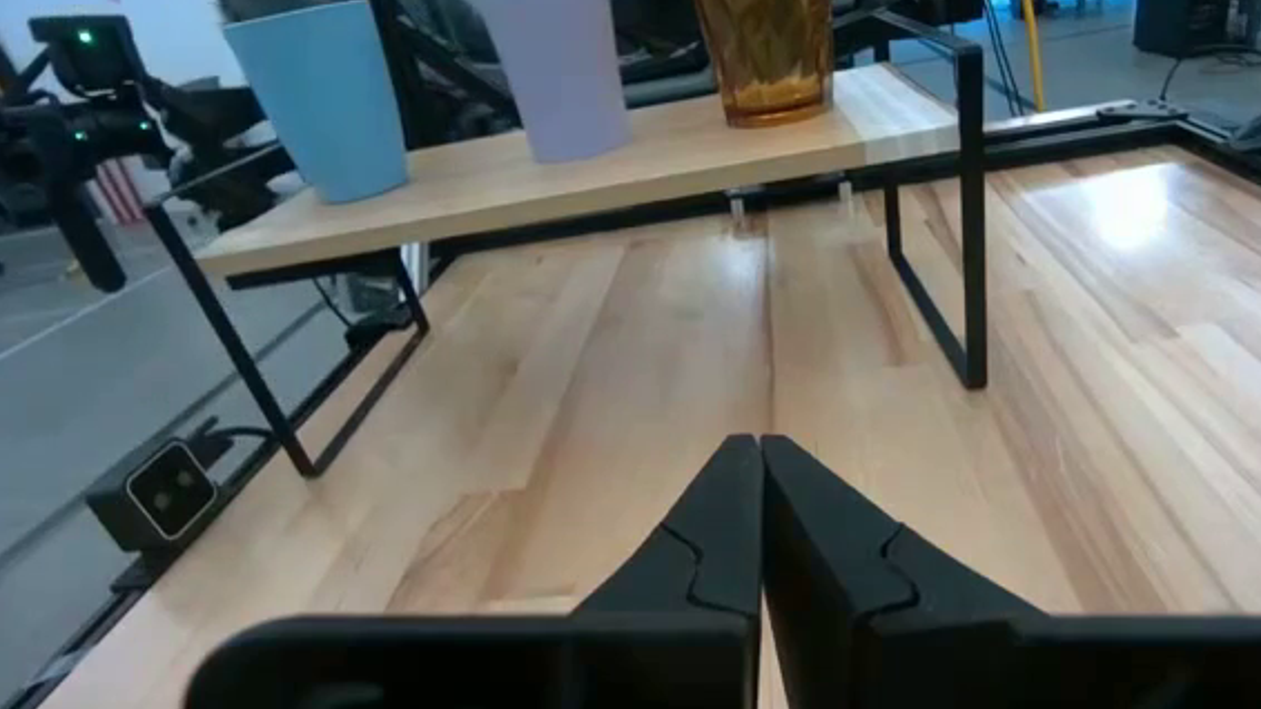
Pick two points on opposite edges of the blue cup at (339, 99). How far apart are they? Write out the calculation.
Real size ≈ 6.9 cm
Edge pixels: (269, 119), (391, 85)
Apparent size = √((391 - 269)² + (119 - 85)²) = 127 px
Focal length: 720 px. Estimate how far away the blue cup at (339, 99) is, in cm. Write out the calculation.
Distance = focal length · real size / apparent size = 720 · 6.9 / 127 = 39.1 cm
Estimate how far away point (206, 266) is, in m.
0.37
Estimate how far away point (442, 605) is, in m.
0.33
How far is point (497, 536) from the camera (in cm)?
36.5
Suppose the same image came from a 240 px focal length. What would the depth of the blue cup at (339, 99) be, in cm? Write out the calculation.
Distance = focal length · real size / apparent size = 240 · 6.9 / 127 = 13.0 cm
